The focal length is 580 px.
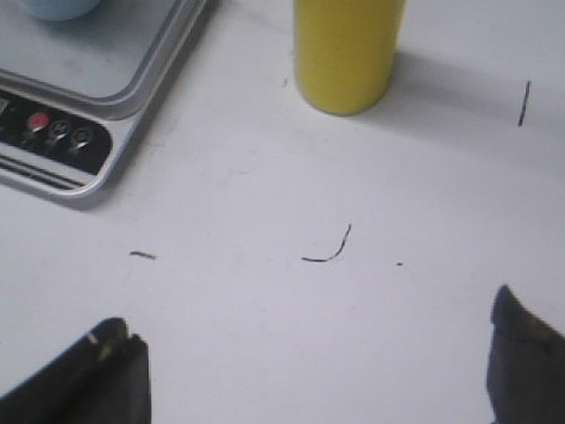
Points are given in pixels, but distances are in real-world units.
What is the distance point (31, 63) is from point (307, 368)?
9.41 inches

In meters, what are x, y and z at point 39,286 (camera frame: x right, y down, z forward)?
(-0.135, 0.041, 0.336)

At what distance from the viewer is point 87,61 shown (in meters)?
0.353

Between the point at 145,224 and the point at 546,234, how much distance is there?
23.8cm

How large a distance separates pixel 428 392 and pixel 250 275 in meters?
0.115

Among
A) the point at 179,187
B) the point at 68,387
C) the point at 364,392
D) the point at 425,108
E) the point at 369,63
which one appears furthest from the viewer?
the point at 425,108

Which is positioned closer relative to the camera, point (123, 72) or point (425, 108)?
point (123, 72)

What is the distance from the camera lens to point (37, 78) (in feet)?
1.147

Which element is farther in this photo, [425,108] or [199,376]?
[425,108]

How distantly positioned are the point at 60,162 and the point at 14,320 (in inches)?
3.57

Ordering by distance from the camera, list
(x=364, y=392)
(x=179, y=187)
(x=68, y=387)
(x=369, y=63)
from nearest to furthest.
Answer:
(x=68, y=387)
(x=364, y=392)
(x=369, y=63)
(x=179, y=187)

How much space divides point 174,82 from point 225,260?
0.129 metres

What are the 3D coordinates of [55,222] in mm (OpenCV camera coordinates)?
(-133, 6, 351)

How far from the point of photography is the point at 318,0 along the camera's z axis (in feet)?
0.967

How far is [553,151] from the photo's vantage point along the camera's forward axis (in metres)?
0.369

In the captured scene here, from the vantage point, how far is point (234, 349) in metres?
0.321

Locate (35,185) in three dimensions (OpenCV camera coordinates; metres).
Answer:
(-0.142, -0.016, 0.343)

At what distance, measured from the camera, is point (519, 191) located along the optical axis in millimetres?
358

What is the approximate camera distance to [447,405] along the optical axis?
308 millimetres

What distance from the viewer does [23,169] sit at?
34.4 centimetres

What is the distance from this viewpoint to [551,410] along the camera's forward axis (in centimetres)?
8.9

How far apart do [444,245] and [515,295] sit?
0.156 ft

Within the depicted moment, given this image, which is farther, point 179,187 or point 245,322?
point 179,187
